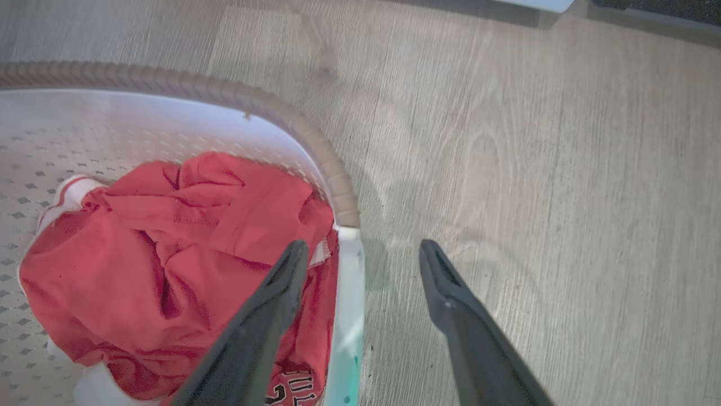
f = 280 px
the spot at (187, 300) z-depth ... 18.9cm
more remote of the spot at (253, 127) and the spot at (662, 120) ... the spot at (662, 120)
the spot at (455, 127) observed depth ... 27.0cm
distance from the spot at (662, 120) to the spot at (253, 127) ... 38.5cm
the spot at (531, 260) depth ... 25.3cm
